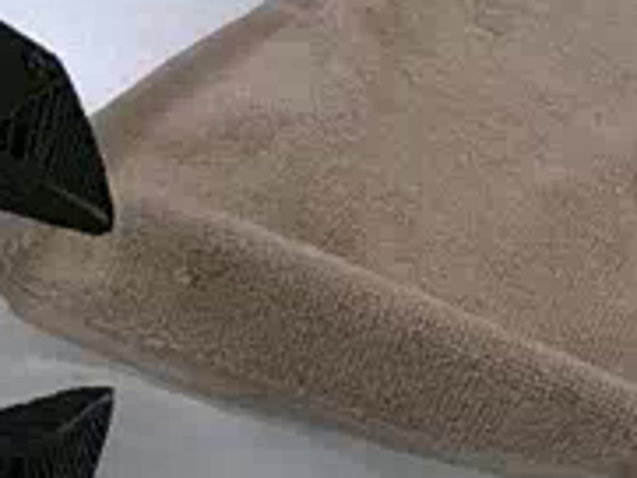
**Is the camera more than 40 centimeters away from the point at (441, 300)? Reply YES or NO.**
NO.

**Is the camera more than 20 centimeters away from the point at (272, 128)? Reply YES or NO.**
YES.

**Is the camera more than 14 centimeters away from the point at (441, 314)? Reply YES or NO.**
YES.

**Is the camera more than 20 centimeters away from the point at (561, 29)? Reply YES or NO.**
YES.

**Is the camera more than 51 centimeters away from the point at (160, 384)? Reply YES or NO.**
NO.

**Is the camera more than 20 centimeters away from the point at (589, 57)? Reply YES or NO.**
YES.

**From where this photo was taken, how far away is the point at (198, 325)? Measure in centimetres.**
21.8 centimeters.

